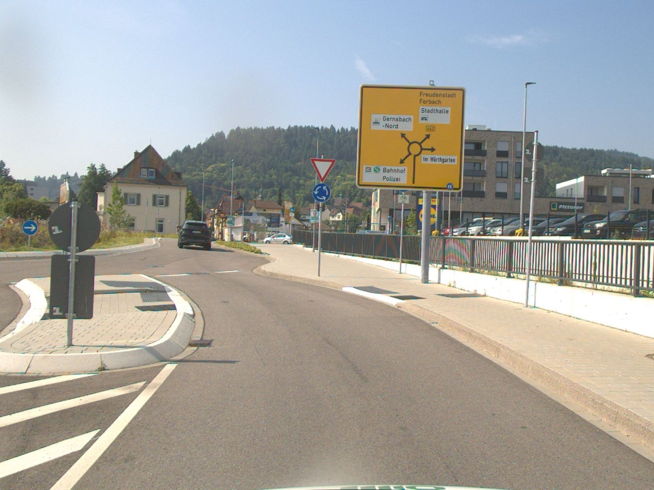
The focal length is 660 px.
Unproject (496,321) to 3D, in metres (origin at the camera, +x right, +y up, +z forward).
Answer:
(2.67, -1.16, 10.32)

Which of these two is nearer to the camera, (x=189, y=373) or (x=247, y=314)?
(x=189, y=373)

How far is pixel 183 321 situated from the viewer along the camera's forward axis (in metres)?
10.4

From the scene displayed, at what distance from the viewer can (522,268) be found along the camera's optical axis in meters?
14.1

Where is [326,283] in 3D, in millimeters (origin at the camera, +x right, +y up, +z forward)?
(-4, -1068, 19149)

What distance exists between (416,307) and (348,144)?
25.0 ft

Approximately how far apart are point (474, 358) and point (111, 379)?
418 cm

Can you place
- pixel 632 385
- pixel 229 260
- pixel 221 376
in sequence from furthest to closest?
pixel 229 260 → pixel 221 376 → pixel 632 385

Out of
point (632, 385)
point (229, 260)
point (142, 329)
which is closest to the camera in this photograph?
point (632, 385)

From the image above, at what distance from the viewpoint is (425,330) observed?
1032 cm

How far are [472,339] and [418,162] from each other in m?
10.5

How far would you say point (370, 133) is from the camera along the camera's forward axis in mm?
19352

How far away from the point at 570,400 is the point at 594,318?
5.22m

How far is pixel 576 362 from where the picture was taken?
7216 millimetres

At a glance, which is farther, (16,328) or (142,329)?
(16,328)

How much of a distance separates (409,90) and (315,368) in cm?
1329

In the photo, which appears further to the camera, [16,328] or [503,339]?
[16,328]

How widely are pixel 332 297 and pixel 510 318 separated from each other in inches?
211

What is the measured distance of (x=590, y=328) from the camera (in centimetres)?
992

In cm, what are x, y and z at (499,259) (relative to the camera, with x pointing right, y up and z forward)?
(396, -33, 1501)

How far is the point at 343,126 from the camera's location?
19.3 metres

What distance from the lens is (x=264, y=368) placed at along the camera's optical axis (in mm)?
7589

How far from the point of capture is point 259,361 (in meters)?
7.84
